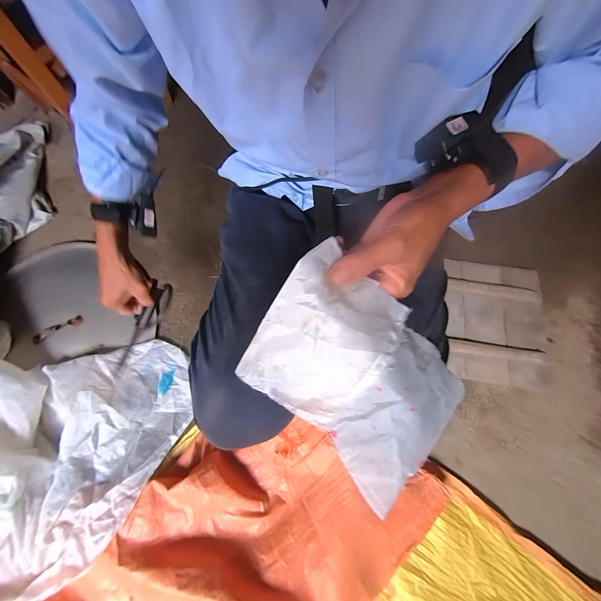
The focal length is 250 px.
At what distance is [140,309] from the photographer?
0.49 metres

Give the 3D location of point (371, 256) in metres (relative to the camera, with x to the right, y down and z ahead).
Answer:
(0.060, -0.037, 0.213)

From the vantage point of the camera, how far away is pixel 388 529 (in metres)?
0.51

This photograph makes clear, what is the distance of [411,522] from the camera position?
0.52m

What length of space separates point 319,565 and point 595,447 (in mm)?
716

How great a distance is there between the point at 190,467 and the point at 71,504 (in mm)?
211

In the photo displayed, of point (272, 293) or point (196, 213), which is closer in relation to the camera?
point (272, 293)

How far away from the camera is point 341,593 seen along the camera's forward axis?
45.9 centimetres

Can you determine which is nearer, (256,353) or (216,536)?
(256,353)

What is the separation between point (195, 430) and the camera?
0.59 metres

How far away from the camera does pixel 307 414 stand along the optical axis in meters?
0.21

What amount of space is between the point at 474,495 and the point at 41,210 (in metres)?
1.35

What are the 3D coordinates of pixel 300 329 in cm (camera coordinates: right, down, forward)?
(0.0, 2.3, 19.9)

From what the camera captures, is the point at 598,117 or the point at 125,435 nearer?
the point at 598,117

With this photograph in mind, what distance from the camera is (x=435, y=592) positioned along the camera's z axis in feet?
1.70

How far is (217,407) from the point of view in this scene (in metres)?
0.22

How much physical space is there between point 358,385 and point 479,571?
2.256 feet

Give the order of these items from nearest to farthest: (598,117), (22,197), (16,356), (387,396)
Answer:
(387,396), (598,117), (16,356), (22,197)

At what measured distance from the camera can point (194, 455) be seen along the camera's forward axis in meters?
0.55

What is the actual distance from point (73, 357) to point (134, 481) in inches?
12.50

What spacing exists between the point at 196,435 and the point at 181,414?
0.210 feet

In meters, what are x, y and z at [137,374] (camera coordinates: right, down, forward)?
(-0.396, 0.181, 0.614)

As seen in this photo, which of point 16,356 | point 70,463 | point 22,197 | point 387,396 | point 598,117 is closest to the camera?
point 387,396
